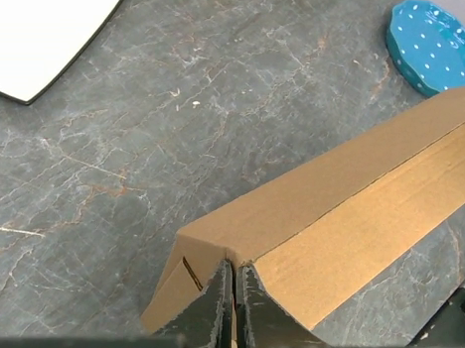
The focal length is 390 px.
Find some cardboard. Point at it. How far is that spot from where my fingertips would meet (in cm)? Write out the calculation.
Where the fingertips would meet: pixel (235, 269), depth: about 14.9 cm
Cardboard: pixel (326, 226), depth: about 21.2 cm
Ahead = object depth - fingertip depth = 21.2 - 14.9 = 6.3 cm
Right of the fingertips: about 4.9 cm
Down from the fingertips: about -1.5 cm
Straight-line distance = sqrt(ahead^2 + right^2 + down^2) = sqrt(6.3^2 + 4.9^2 + (-1.5)^2) = 8.1 cm
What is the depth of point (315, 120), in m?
0.486
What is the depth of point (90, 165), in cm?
36.1
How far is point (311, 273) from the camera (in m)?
0.198
